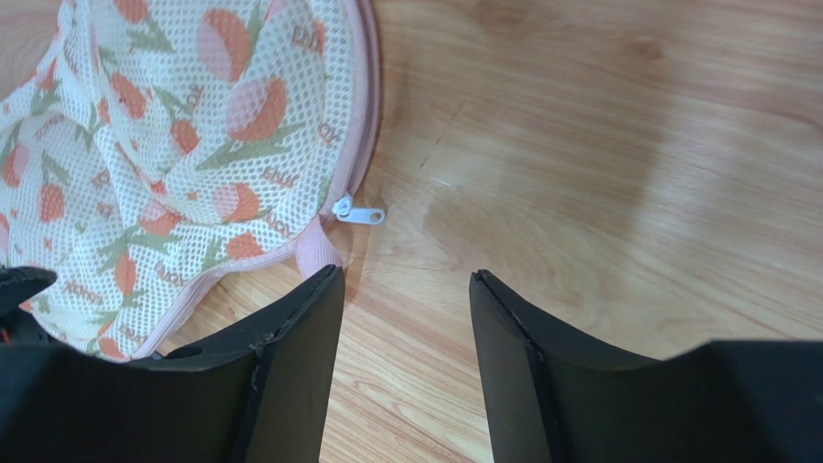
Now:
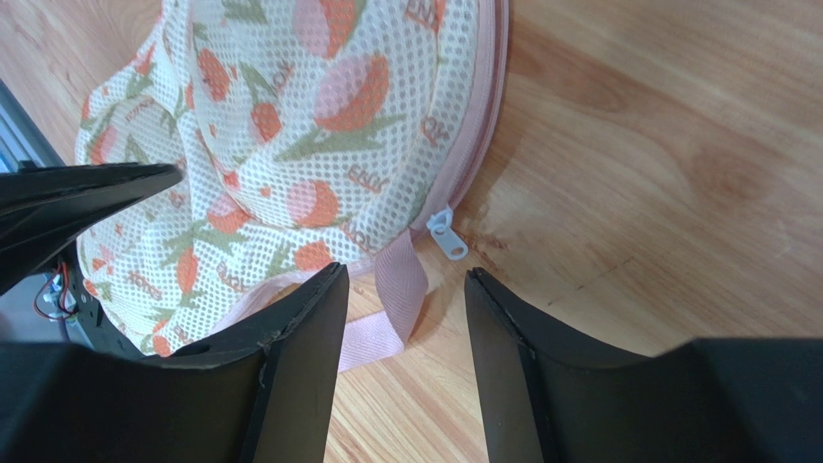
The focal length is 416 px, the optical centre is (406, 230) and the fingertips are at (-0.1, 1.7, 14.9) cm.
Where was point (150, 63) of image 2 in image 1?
[53, 79]
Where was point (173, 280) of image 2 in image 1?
[112, 284]
